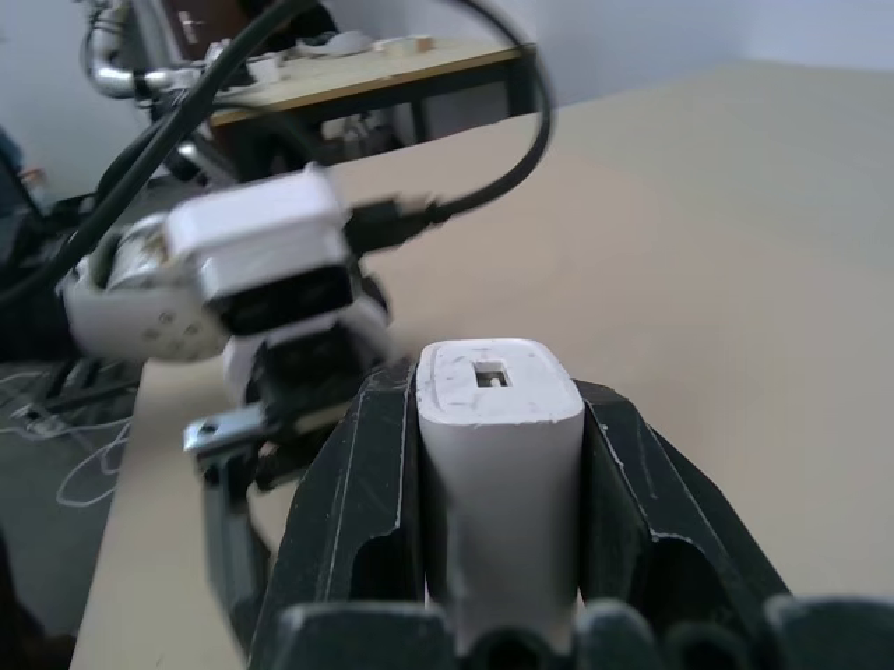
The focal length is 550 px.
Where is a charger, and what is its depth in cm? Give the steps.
Position in the image: (500, 476)
Edge pixels: (443, 493), (577, 493)
Apparent size = 577 - 443 = 134 px
True size ≈ 1.8 cm
Distance = focal length × true size / apparent size = 550 × 1.8 / 134 = 7.4 cm
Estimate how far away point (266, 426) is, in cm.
18.3
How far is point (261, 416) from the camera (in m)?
0.185
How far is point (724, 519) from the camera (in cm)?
6.1
